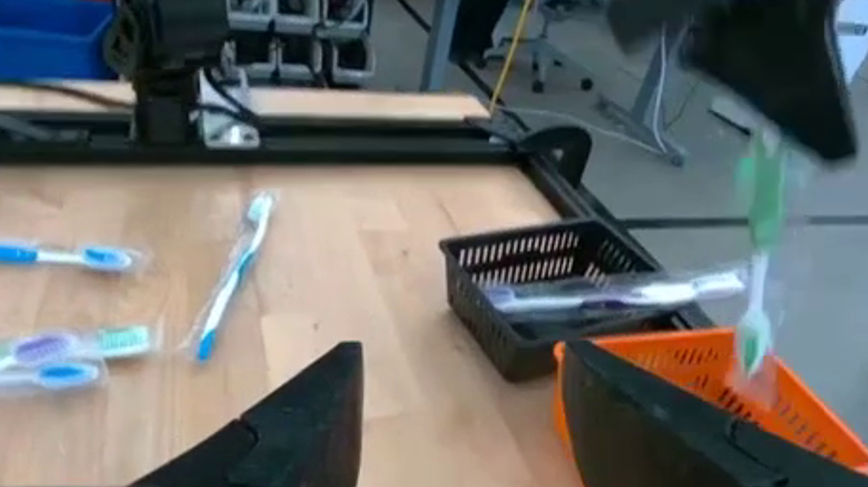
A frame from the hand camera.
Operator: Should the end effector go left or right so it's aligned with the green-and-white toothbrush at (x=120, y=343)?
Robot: Left
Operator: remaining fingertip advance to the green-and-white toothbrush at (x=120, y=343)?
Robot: 23.6 cm
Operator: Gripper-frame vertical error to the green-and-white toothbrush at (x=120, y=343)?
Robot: 12.4 cm down
